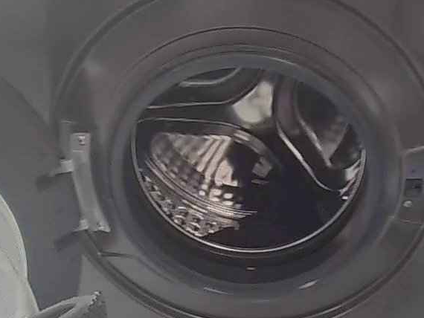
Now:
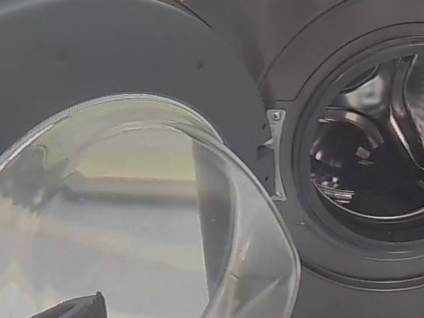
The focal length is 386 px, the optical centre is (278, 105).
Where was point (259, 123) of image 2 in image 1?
[39, 151]
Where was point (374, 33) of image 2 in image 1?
[175, 44]
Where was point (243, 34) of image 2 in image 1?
[36, 52]
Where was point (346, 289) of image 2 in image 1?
out of view
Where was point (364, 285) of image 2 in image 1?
out of view
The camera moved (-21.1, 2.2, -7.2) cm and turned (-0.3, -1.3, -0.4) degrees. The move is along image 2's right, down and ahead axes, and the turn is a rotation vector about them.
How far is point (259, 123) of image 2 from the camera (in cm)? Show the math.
Match in image 1: (39, 151)
Lens distortion: too large to triangulate
Estimated depth ≈ 42.6 cm
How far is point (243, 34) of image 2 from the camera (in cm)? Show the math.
Match in image 1: (36, 52)
Lens distortion: too large to triangulate
Estimated depth ≈ 45.1 cm
